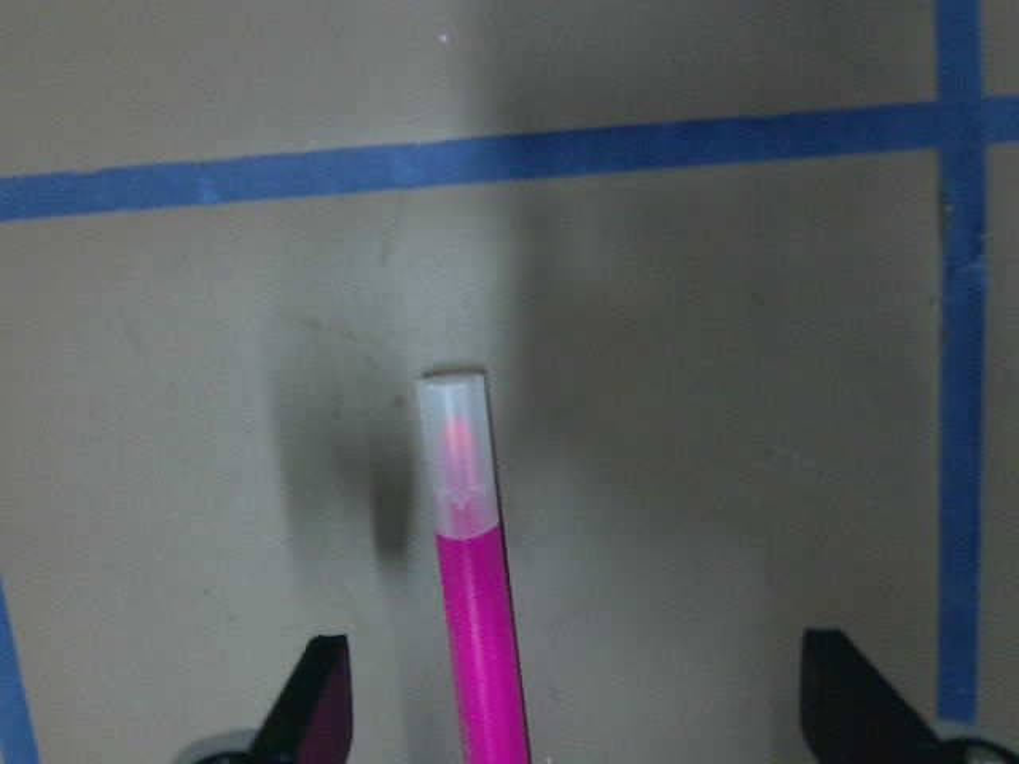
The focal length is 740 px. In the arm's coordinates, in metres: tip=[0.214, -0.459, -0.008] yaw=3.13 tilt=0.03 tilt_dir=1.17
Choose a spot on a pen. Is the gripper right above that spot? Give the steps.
Pen: pixel (451, 398)
Going straight down, the gripper lands at: (568, 626)
Error right in the picture ≈ -0.025 m
Error up in the picture ≈ 0.055 m
Picture right, in the arm's axes = (cos(yaw), sin(yaw)) = (cos(3.13), sin(3.13)) = (-1.000, 0.012)
Picture up, in the arm's axes = (-sin(yaw), cos(yaw)) = (-0.012, -1.000)
Move = error right · picture right + error up · picture up = -0.025 · (-1.000, 0.012) + 0.055 · (-0.012, -1.000) = (0.024, -0.055) m
Target = tip + move = (0.214, -0.459) + (0.024, -0.055) = (0.238, -0.514) m
Length of the move = √(0.024² + (-0.055)²) = 0.060 m
Lined up (within 0.02 m)? 0.060 ≥ 0.02, so no
